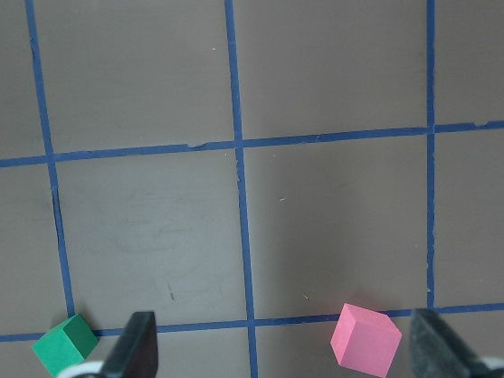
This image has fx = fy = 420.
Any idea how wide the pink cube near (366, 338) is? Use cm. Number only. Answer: 7.9
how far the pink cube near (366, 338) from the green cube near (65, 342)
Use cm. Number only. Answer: 36.3
